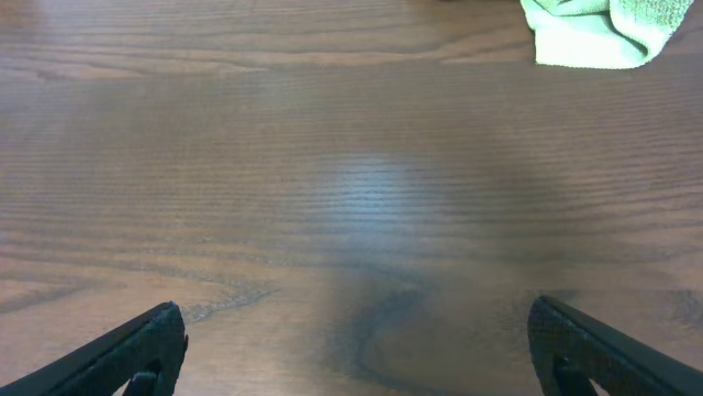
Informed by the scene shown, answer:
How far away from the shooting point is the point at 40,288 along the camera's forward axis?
0.671ft

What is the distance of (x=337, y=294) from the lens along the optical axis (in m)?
0.19

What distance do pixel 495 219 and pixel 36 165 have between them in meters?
0.32

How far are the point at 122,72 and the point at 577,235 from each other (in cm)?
36.0

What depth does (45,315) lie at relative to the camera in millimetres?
196

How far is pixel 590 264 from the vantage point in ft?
0.62

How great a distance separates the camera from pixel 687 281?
0.595ft

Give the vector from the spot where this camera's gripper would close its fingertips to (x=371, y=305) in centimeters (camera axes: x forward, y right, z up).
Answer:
(9.2, 1.3, -2.2)

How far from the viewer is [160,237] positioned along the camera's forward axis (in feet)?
0.71

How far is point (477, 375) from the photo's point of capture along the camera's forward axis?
16.6 cm

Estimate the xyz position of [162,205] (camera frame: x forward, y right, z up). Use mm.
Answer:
(228, -120, -6)

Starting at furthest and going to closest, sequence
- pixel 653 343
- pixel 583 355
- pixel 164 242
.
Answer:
pixel 164 242 → pixel 653 343 → pixel 583 355

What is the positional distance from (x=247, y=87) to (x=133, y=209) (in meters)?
0.12

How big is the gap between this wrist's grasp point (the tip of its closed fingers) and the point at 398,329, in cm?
9.4

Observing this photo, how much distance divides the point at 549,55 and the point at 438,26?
0.09 meters

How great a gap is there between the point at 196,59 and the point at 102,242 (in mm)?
169

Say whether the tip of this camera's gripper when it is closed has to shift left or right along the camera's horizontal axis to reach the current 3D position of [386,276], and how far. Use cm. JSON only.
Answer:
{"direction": "right", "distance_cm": 2.1}

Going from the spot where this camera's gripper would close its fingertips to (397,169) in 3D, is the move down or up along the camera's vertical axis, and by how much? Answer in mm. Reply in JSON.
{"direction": "up", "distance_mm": 52}

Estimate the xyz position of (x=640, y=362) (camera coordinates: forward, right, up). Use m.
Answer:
(0.061, 0.050, -0.029)

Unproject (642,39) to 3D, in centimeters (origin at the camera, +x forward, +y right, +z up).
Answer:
(25.8, 21.5, 11.5)

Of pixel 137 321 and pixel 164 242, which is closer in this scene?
pixel 137 321

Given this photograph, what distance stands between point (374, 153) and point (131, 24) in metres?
0.28

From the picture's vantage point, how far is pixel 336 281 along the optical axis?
0.639ft

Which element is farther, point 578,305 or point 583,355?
point 578,305

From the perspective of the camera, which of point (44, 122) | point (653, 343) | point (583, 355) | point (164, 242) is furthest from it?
point (44, 122)

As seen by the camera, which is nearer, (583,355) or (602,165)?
(583,355)

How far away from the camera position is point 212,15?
334mm
